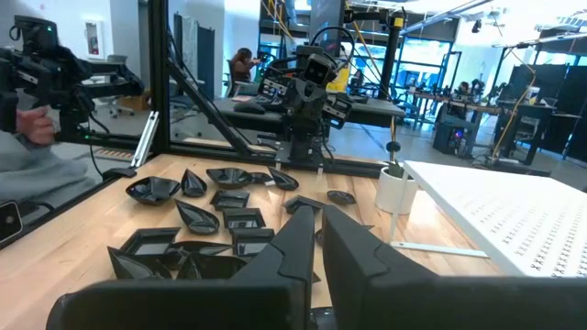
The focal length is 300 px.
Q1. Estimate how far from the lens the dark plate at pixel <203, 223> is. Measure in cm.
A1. 45.3

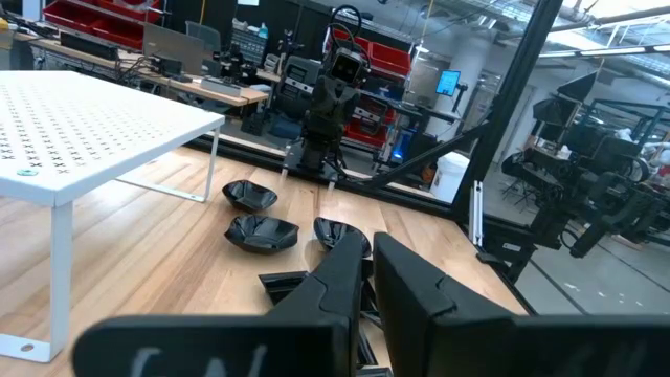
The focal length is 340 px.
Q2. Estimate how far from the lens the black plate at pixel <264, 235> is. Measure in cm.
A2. 44.0

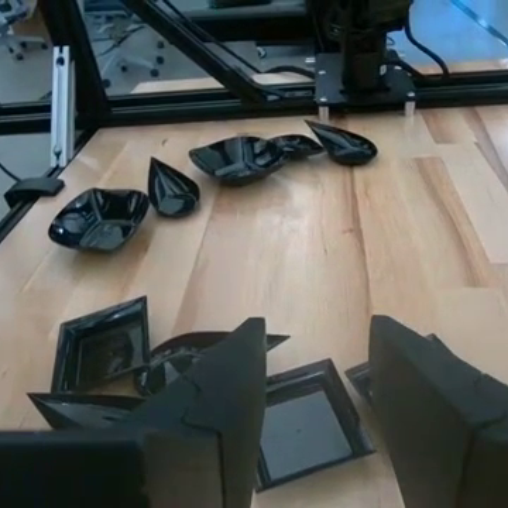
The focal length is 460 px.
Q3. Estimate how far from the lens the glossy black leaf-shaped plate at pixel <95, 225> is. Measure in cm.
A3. 40.5

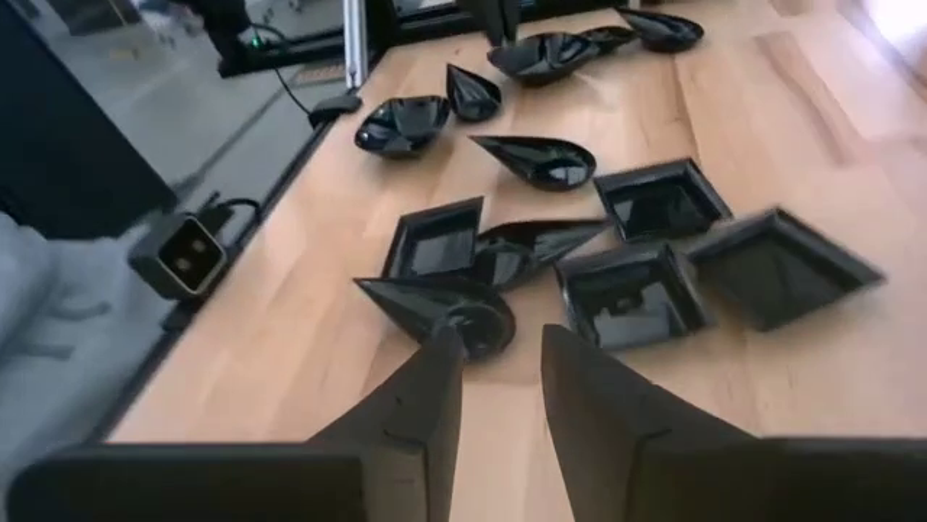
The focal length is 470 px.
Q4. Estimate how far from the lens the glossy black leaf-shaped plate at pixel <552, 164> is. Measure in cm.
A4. 33.0

